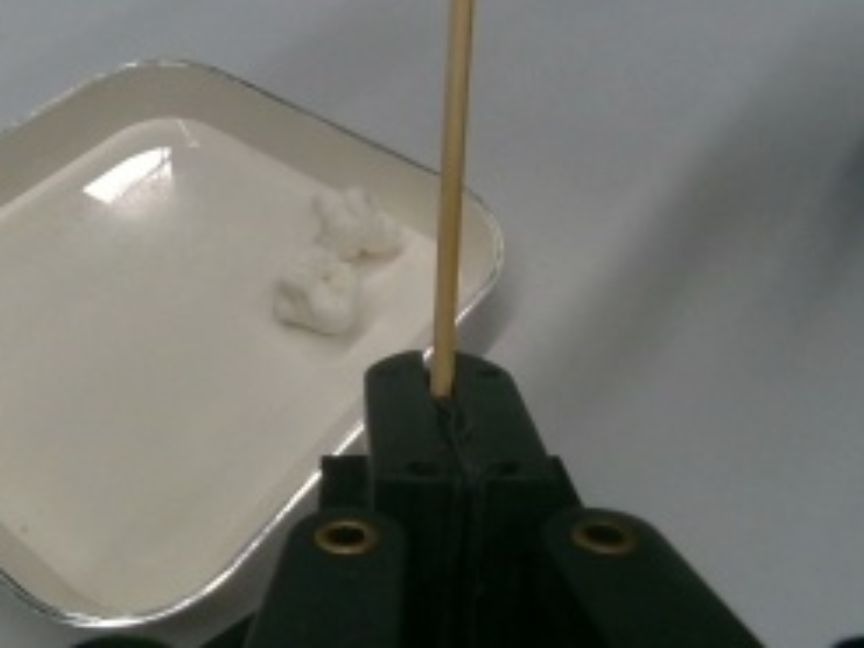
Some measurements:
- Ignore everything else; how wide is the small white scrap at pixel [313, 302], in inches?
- I'd say 0.8 inches.
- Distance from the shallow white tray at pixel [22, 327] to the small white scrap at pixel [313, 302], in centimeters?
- Close to 8.0 centimeters.
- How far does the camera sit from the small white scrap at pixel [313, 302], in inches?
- Somewhere near 7.7 inches.
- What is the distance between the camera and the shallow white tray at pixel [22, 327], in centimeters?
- The depth is 20.6 centimeters.
